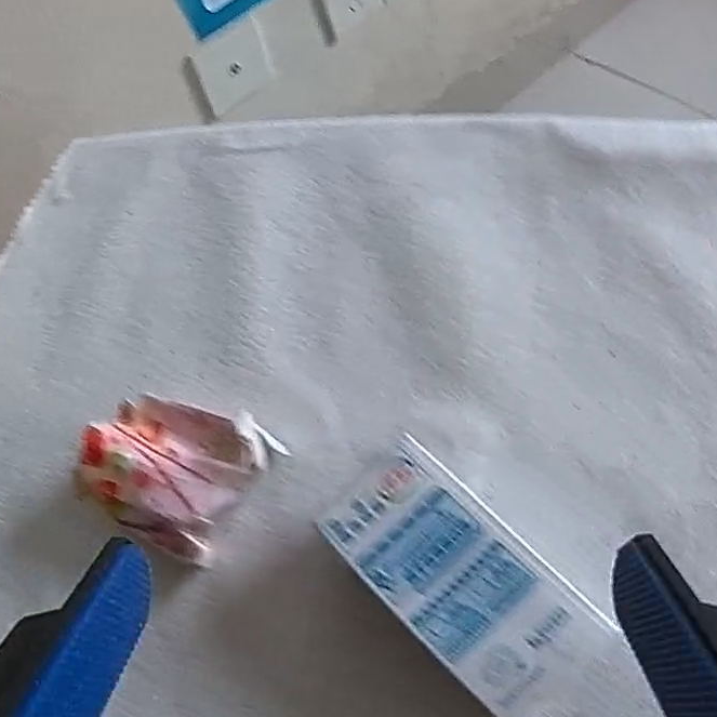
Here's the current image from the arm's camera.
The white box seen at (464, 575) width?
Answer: Around 5.0 cm, I'd say.
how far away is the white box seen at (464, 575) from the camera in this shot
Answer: 22.4 cm or so.
